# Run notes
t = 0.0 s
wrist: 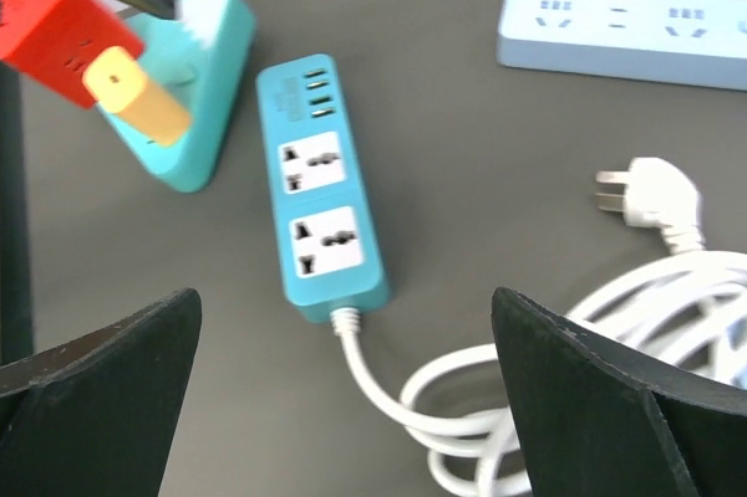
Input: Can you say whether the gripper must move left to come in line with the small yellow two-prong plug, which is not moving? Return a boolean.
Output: True
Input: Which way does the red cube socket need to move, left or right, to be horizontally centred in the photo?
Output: Right
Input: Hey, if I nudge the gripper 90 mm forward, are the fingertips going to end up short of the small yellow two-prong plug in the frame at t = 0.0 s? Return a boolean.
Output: True
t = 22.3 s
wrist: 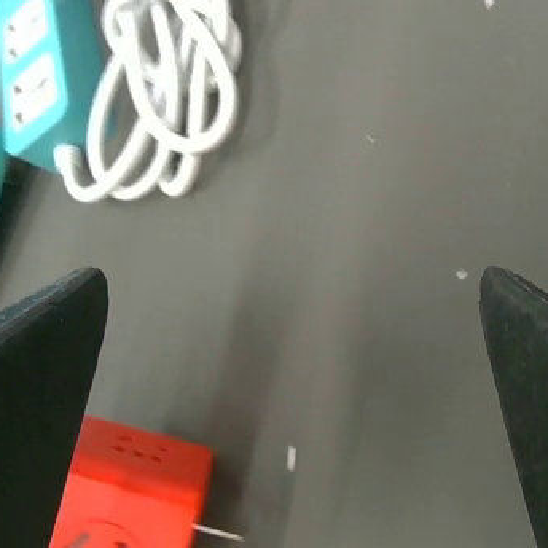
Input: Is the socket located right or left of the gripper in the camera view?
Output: Left
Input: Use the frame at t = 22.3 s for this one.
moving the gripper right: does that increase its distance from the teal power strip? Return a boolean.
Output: True
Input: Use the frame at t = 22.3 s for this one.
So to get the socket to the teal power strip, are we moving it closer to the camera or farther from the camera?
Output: Farther
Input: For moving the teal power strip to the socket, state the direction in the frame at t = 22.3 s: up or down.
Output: Down
